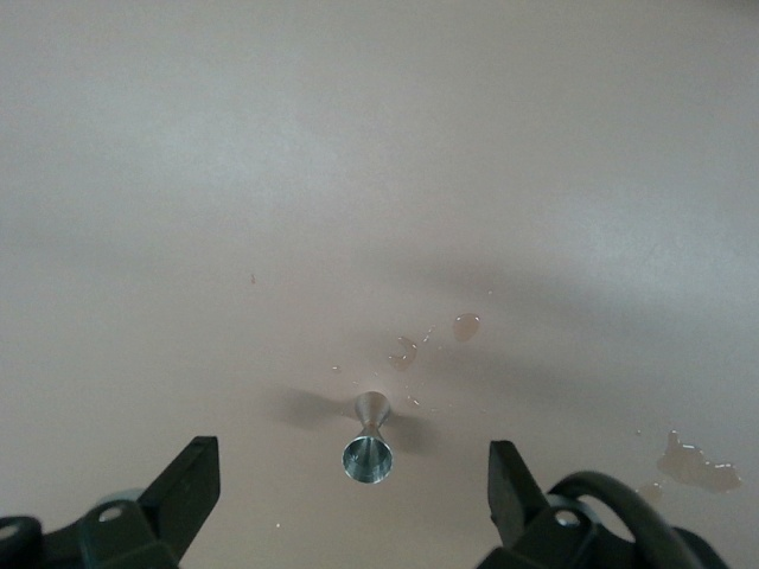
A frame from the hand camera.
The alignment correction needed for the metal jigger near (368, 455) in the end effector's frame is 0.004 metres left and 0.120 metres down.
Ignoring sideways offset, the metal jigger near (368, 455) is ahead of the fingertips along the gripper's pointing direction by 0.265 metres.
